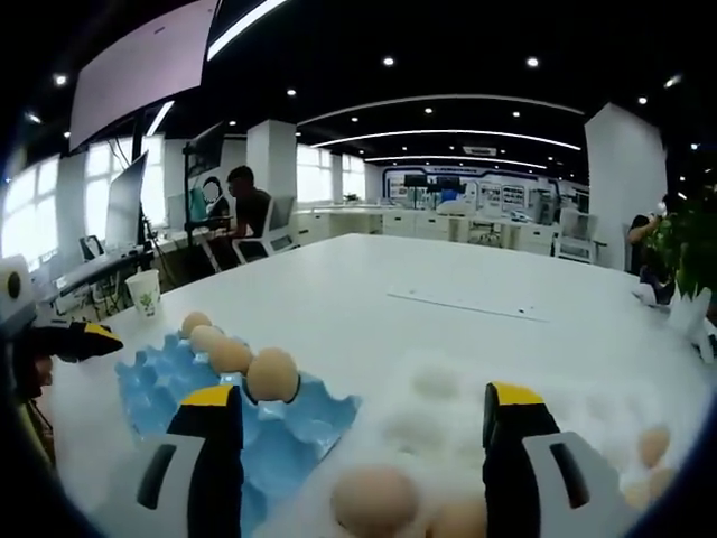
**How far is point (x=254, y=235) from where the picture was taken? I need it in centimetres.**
Close to 180.0 centimetres.

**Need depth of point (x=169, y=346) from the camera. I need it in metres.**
I'd say 0.199 metres.

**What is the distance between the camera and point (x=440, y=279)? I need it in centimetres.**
Roughly 48.9 centimetres from the viewpoint.

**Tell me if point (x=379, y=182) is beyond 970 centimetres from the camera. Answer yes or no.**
No

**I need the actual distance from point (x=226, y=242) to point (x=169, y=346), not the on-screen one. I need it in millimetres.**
~1896 millimetres

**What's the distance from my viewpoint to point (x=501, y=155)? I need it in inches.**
Around 193.7 inches.

